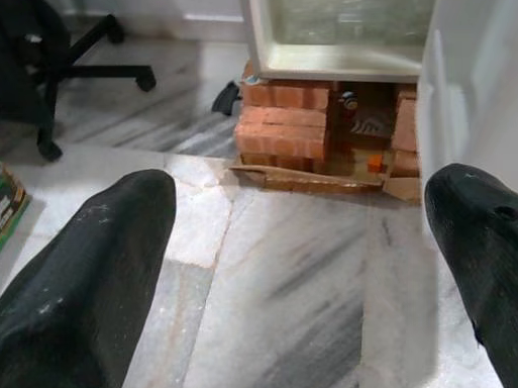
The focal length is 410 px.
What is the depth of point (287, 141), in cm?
91.2
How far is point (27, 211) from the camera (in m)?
1.016
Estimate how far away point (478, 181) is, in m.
0.086
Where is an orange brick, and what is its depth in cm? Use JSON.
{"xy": [403, 140], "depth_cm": 82.3}
